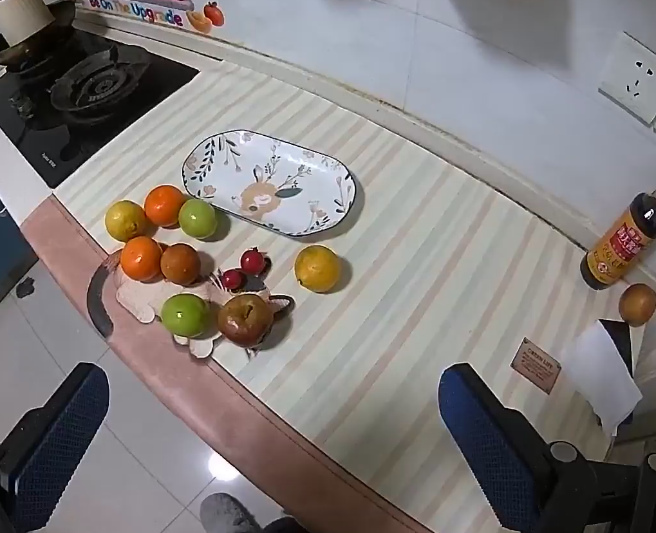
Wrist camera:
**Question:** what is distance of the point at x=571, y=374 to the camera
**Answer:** 0.468 m

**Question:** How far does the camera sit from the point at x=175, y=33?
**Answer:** 0.788 m

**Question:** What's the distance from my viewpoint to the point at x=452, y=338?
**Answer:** 0.497 m

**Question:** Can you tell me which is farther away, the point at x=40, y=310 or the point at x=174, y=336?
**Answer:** the point at x=40, y=310

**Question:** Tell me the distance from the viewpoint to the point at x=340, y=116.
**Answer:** 0.682 m

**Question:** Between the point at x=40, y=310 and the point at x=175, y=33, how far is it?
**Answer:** 1.188 m

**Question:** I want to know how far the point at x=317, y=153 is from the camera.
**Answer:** 0.601 m

